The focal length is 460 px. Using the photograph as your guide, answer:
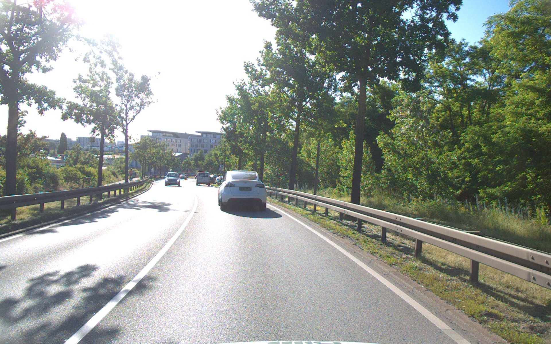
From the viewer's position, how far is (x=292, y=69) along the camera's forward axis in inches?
984

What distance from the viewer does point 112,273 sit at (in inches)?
278

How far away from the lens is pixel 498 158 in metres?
20.3

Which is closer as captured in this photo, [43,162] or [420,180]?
[420,180]

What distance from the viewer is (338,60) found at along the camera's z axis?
14.9 meters

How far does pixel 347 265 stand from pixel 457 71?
90.7ft

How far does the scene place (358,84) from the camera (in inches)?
634

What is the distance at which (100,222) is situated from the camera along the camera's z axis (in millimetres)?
14118

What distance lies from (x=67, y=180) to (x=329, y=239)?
1105 inches

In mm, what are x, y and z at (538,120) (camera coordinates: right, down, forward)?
(11337, -2030, 20332)

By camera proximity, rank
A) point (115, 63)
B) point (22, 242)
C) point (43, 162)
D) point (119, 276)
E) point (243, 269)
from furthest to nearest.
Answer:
point (43, 162) > point (115, 63) > point (22, 242) > point (243, 269) > point (119, 276)

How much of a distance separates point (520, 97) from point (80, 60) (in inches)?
763

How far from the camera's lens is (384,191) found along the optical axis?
94.7 ft

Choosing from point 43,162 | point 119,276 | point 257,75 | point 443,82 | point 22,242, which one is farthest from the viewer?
point 443,82

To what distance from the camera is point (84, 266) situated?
7.53m

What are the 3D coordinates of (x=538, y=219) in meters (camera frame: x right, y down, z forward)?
(9.07, 1.67, 16.24)

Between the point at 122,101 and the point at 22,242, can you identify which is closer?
the point at 22,242

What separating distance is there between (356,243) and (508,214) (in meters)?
11.4

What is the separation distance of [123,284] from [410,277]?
4.01 m

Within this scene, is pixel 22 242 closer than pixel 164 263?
No

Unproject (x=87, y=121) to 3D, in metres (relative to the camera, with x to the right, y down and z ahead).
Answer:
(-9.96, -2.36, 23.99)

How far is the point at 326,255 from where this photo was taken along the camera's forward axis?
8661mm

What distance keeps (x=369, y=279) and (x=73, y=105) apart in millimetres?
22245
